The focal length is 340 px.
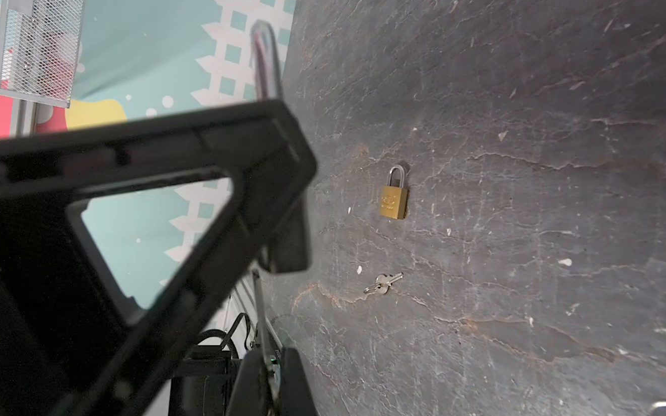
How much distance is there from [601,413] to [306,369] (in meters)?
0.282

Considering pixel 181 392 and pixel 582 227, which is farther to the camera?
pixel 181 392

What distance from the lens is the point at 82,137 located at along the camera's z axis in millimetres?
48

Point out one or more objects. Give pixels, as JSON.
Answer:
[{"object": "key", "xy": [258, 310]}]

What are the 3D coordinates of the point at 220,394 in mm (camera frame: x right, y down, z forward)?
(-125, 189, 366)

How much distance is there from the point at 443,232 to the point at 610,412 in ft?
0.374

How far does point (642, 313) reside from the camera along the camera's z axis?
17.0cm

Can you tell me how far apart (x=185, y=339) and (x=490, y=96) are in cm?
24.0

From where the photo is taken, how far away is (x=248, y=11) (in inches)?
24.58

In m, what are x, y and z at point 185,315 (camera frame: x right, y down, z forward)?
(-0.025, 0.017, 0.054)

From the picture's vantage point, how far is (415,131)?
11.56 inches

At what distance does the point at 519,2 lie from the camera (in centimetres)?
22.7

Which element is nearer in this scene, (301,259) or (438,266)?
(301,259)

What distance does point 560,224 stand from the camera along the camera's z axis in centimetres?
19.8

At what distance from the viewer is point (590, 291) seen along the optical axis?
186 mm

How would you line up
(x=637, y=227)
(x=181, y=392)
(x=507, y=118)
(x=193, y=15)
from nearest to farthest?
1. (x=637, y=227)
2. (x=507, y=118)
3. (x=181, y=392)
4. (x=193, y=15)

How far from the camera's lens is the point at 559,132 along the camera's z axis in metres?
0.202

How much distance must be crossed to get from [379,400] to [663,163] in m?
0.232
